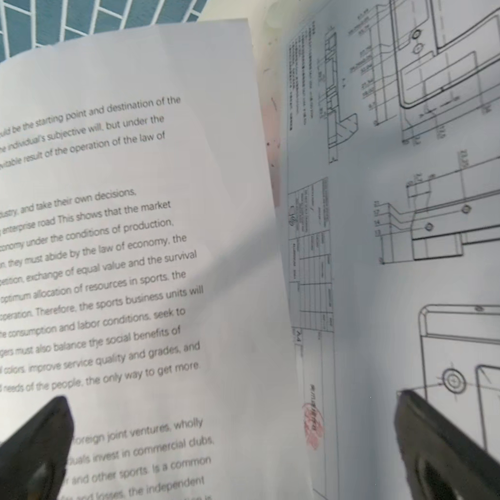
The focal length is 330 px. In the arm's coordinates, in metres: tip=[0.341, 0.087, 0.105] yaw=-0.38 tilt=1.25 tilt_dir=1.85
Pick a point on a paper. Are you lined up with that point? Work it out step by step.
Paper: pixel (135, 309)
Going straight down, the gripper lands at: (419, 392)
Error right in the image ~ -0.027 m
Error up in the image ~ 0.028 m
Image right, in the arm's axes = (cos(yaw), sin(yaw)) = (cos(-0.38), sin(-0.38)) = (0.929, -0.371)
Image up, in the arm's axes = (-sin(yaw), cos(yaw)) = (0.371, 0.929)
Move = error right * image right + error up * image up = -0.027 * (0.929, -0.371) + 0.028 * (0.371, 0.929) = (-0.015, 0.036) m
Target = tip + move = (0.341, 0.087) + (-0.015, 0.036) = (0.326, 0.123) m
Distance to move = sqrt((-0.015)**2 + 0.036**2) = 0.039 m
Lined up (within 0.02 m)? 0.039 >= 0.02, so no
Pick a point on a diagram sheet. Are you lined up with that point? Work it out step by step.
Diagram sheet: pixel (483, 120)
Going straight down, the gripper lands at: (419, 392)
Error right in the image ~ 0.051 m
Error up in the image ~ 0.095 m
Image right, in the arm's axes = (cos(yaw), sin(yaw)) = (cos(-0.38), sin(-0.38)) = (0.929, -0.371)
Image up, in the arm's axes = (-sin(yaw), cos(yaw)) = (0.371, 0.929)
Move = error right * image right + error up * image up = 0.051 * (0.929, -0.371) + 0.095 * (0.371, 0.929) = (0.083, 0.069) m
Target = tip + move = (0.341, 0.087) + (0.083, 0.069) = (0.424, 0.156) m
Distance to move = sqrt(0.083**2 + 0.069**2) = 0.108 m
Lined up (within 0.02 m)? 0.108 >= 0.02, so no
